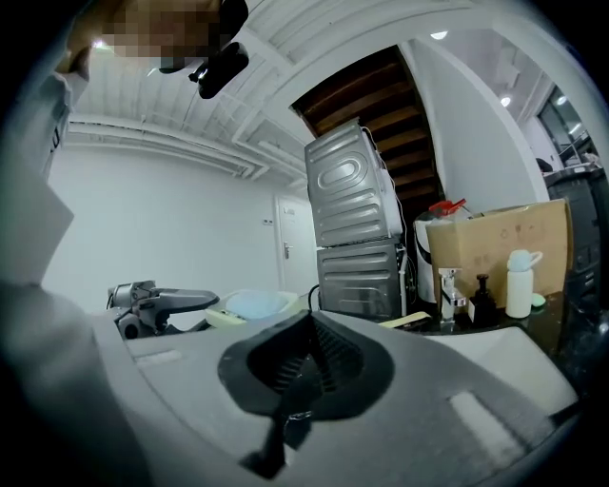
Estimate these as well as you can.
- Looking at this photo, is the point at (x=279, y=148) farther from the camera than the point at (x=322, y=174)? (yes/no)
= Yes
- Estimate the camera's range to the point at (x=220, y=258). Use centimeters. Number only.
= 185
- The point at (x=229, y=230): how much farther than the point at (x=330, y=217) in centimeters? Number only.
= 108
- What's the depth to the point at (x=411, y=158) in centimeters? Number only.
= 149
